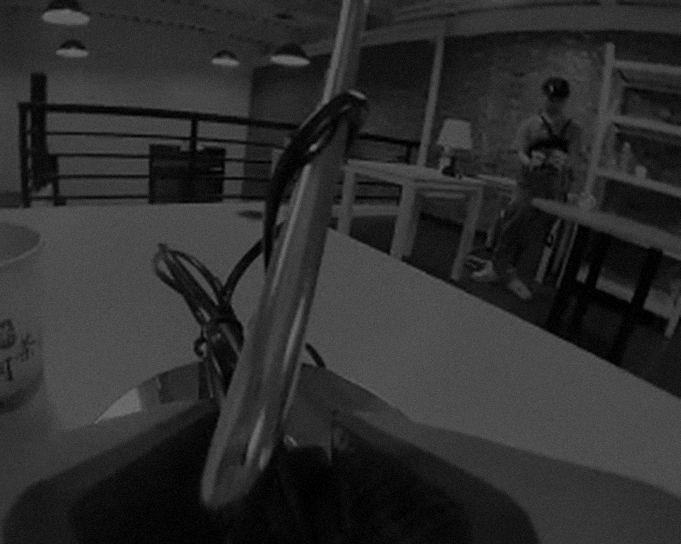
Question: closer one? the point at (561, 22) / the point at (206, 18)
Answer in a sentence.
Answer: Of the point at (561, 22) and the point at (206, 18), the shallower in depth is the point at (561, 22).

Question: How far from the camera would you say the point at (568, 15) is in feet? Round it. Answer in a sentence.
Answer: The camera is separated from the point at (568, 15) by 9 ft.

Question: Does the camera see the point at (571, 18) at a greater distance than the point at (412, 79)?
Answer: no

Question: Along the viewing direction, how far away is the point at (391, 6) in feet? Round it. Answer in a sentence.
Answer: Looking through the camera, the point at (391, 6) is about 13 ft away.

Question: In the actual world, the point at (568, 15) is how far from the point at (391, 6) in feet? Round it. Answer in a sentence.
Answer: The point at (391, 6) lies at a distance from the point at (568, 15) of about 7 ft.

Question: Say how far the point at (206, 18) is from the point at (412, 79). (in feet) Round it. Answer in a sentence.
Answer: The actual distance between the point at (206, 18) and the point at (412, 79) is close to 11 ft.

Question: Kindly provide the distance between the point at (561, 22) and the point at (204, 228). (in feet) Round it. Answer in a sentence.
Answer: The segment joining the point at (561, 22) and the point at (204, 228) has a length of 14 ft.

